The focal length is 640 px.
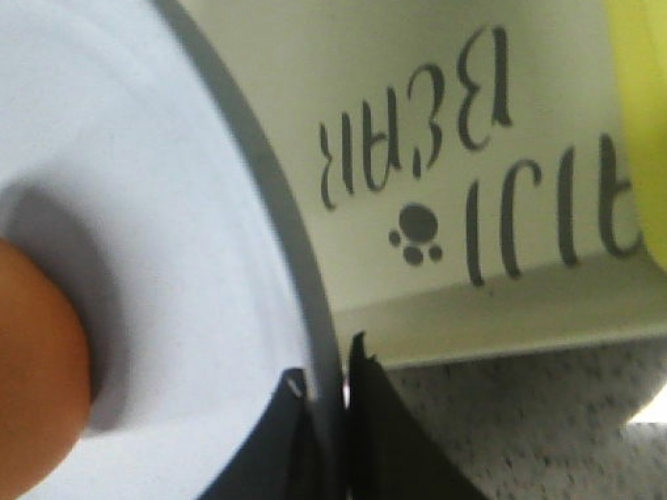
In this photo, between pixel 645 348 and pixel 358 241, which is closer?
pixel 645 348

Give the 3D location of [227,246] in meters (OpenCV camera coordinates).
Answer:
(-0.021, -0.001, 0.127)

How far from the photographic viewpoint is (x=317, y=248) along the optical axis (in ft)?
0.792

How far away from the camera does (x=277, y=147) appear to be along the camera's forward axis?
0.252 metres

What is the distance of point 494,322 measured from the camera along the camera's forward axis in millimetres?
185

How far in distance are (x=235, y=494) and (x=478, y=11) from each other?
154 mm

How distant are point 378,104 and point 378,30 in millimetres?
23

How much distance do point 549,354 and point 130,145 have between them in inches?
4.85

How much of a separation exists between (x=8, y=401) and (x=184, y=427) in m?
0.037

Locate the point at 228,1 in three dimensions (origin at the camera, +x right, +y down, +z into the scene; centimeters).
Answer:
(-4.3, -10.1, 26.2)

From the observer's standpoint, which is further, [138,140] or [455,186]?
[455,186]

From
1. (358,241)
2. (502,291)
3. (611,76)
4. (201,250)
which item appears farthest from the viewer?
(358,241)

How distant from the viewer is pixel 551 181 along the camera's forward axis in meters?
0.173

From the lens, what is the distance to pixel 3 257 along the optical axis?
15.2cm

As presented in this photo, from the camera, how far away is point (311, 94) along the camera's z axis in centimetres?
23.5

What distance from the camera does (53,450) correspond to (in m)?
0.151

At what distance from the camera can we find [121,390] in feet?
0.517

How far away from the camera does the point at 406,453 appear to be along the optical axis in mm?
83

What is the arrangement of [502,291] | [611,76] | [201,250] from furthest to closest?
[502,291]
[611,76]
[201,250]

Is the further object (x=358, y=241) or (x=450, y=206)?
(x=358, y=241)

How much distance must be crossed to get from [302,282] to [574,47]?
11.1 centimetres

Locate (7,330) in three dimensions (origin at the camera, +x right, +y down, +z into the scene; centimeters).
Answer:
(-7.1, 1.8, 14.1)

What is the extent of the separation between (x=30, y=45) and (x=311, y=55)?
11.0 centimetres
